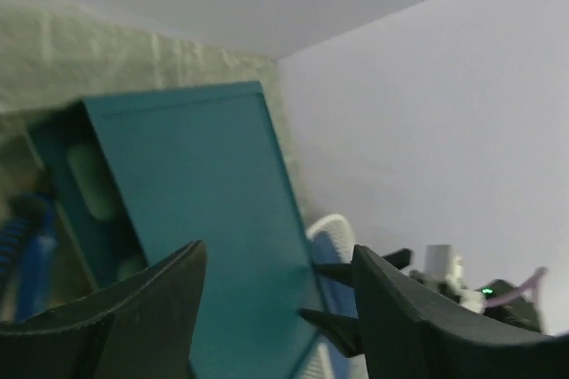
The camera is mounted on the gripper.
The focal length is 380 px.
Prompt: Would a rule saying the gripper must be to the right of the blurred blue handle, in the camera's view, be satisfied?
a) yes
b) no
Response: a)

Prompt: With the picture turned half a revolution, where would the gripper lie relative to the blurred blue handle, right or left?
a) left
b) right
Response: a)

